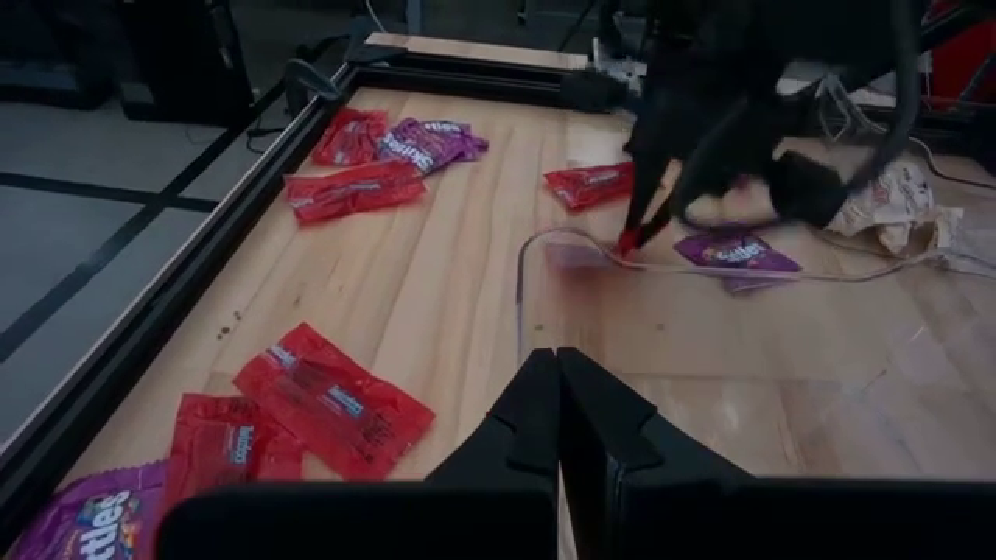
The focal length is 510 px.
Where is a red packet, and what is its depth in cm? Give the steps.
Pixel: (354, 419)
Opposite edges: (301, 440), (362, 367)
Size in pixels = √((362 - 301)² + (440 - 367)²) = 95 px
Real size ≈ 5.3 cm
Depth = focal length · real size / size in pixels = 510 · 5.3 / 95 = 28.5 cm
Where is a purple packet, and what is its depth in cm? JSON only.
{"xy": [98, 520], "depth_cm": 22.0}
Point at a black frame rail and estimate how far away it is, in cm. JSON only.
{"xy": [53, 437], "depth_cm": 24.4}
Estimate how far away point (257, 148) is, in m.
2.012
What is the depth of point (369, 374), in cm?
30.3
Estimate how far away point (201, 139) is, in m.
2.041
